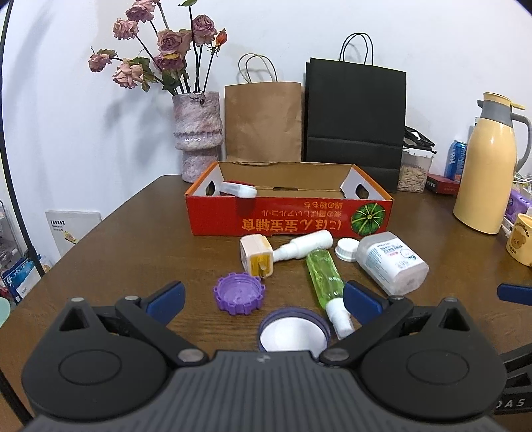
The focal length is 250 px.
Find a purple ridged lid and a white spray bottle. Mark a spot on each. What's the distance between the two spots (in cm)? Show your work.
Purple ridged lid: at (239, 293), depth ≈ 25.8 cm
White spray bottle: at (304, 247), depth ≈ 32.7 cm
Offset across the image ≈ 9.1 cm
Depth offset = 32.7 − 25.8 = 6.9 cm
Straight-line distance = √(offset across the image² + depth offset²) = √(9.1² + 6.9²) = 11.4 cm
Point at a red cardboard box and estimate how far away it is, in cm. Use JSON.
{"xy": [289, 216], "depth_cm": 36.8}
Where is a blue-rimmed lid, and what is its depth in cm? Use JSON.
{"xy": [293, 334], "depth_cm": 21.5}
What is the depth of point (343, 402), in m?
0.041
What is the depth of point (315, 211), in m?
0.363
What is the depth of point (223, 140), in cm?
68.3
